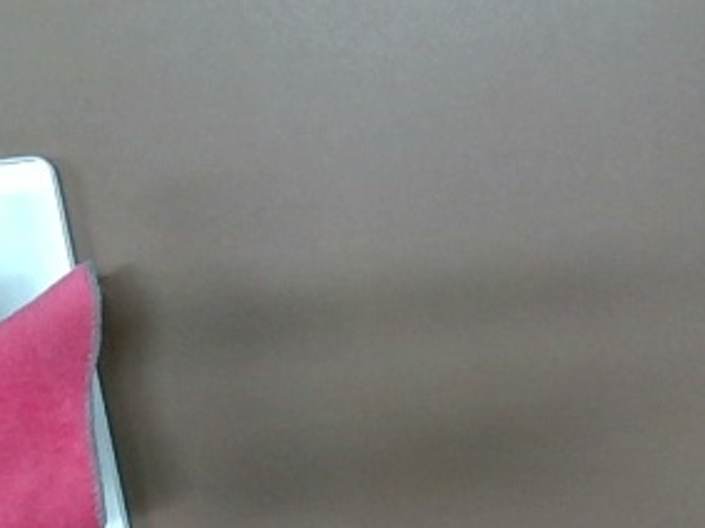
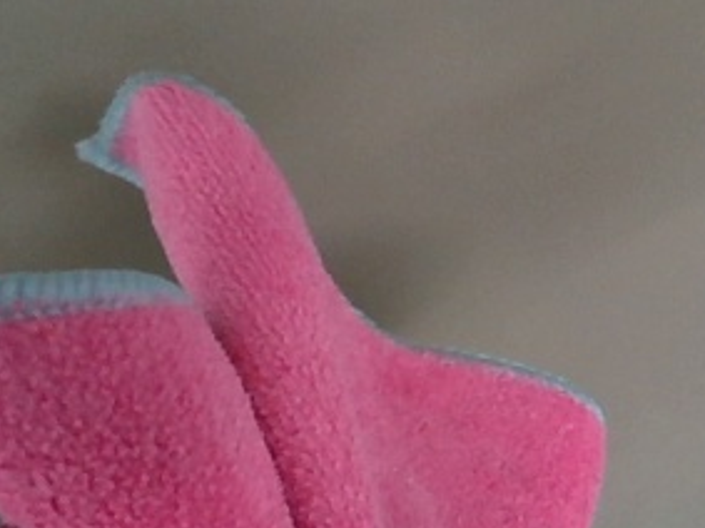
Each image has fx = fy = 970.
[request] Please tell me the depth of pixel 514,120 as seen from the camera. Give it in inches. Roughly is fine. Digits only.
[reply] 16
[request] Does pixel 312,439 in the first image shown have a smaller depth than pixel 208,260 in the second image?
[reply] nope
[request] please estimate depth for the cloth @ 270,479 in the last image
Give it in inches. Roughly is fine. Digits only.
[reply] 6
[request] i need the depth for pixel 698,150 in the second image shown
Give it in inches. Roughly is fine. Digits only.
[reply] 17
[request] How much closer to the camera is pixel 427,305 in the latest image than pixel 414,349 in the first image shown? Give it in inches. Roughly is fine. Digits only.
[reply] 4
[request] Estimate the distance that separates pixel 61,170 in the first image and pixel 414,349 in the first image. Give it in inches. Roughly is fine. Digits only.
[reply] 8
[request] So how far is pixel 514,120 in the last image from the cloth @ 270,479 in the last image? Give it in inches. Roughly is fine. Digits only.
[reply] 11
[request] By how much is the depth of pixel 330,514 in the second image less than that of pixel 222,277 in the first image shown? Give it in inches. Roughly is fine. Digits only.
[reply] 15
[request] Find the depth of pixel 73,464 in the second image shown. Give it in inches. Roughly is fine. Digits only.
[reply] 6
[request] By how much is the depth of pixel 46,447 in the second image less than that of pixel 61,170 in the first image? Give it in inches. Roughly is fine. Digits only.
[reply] 15
